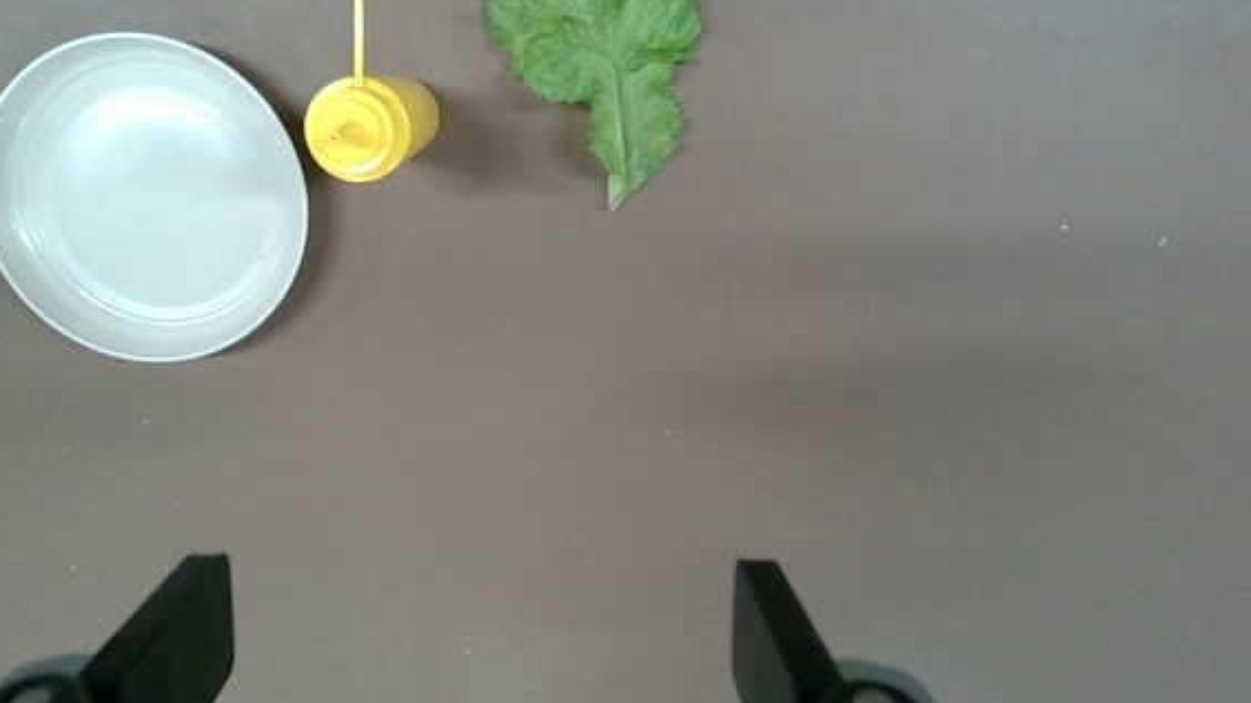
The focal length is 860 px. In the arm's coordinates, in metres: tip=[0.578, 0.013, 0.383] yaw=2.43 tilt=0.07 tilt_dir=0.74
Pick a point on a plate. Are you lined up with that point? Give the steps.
Plate: at (138, 180)
Going straight down, the gripper lands at: (527, 251)
Gap right in the image ≈ -0.238 m
Gap up in the image ≈ 0.050 m
Image right, in the arm's axes = (cos(yaw), sin(yaw)) = (cos(2.43), sin(2.43)) = (-0.757, 0.653)
Image up, in the arm's axes = (-sin(yaw), cos(yaw)) = (-0.653, -0.757)
Move = gap right * image right + gap up * image up = -0.238 * (-0.757, 0.653) + 0.050 * (-0.653, -0.757) = (0.148, -0.193) m
Target = tip + move = (0.578, 0.013) + (0.148, -0.193) = (0.726, -0.180) m
Length of the move = sqrt(0.148^2 + (-0.193)^2) = 0.243 m
Lined up (within 0.02 m)? 0.243 >= 0.02, so no
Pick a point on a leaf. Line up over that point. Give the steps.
Leaf: at (593, 9)
Going straight down, the gripper lands at: (527, 251)
Gap right in the image ≈ 0.041 m
Gap up in the image ≈ 0.145 m
Image right, in the arm's axes = (cos(yaw), sin(yaw)) = (cos(2.43), sin(2.43)) = (-0.757, 0.653)
Image up, in the arm's axes = (-sin(yaw), cos(yaw)) = (-0.653, -0.757)
Move = gap right * image right + gap up * image up = 0.041 * (-0.757, 0.653) + 0.145 * (-0.653, -0.757) = (-0.126, -0.083) m
Target = tip + move = (0.578, 0.013) + (-0.126, -0.083) = (0.452, -0.070) m
Length of the move = sqrt((-0.126)^2 + (-0.083)^2) = 0.151 m
Lined up to begin with (within 0.02 m)? 0.151 >= 0.02, so no
